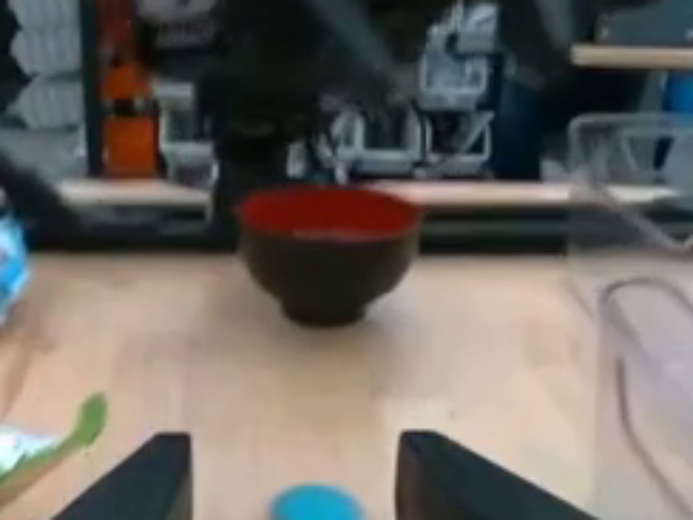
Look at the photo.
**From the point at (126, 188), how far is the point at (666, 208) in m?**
0.42 metres

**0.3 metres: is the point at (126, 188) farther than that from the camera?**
yes

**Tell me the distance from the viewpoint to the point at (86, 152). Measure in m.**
2.72 metres

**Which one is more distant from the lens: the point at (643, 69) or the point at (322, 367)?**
the point at (643, 69)

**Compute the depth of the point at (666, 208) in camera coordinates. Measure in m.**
0.74 metres

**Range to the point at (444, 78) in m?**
2.28 metres

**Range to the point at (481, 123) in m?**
2.36 metres

